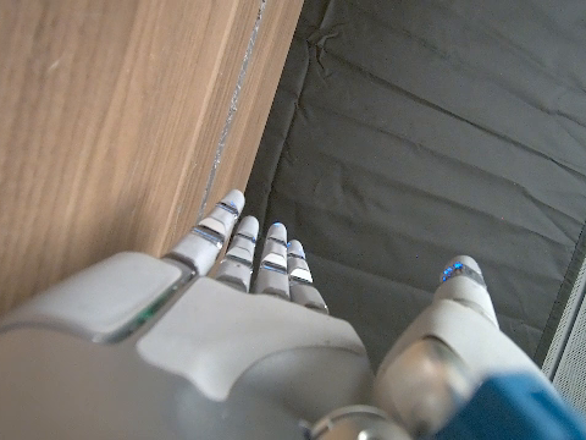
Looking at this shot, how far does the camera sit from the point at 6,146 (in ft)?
0.350

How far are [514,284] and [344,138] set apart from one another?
0.527m

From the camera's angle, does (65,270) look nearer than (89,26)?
No

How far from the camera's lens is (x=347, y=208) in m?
0.603

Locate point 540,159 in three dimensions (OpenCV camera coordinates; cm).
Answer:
(58.7, -13.3, 59.8)

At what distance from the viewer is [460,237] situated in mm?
607

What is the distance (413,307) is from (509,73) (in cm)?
54.1

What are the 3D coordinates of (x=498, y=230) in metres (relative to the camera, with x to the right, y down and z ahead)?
(0.492, 0.023, 0.607)

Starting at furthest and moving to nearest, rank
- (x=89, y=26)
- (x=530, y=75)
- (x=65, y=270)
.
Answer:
(x=530, y=75) > (x=65, y=270) > (x=89, y=26)

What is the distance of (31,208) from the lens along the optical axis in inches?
4.87

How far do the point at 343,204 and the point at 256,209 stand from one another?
0.625ft

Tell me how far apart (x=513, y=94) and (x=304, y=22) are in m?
0.493

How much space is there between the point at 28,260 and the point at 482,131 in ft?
2.458

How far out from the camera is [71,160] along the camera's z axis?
0.136 metres

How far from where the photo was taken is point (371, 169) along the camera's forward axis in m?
0.599

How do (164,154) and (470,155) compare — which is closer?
(164,154)

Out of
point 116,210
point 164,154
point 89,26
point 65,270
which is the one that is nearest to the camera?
point 89,26

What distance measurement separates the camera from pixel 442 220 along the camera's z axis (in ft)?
1.984

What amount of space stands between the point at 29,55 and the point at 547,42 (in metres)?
0.887

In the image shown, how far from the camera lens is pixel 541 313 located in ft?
2.031

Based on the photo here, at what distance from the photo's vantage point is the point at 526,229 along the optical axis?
23.90 inches

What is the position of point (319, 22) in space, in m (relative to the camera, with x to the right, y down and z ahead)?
(0.058, -0.381, 0.583)

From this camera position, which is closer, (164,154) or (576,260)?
(164,154)
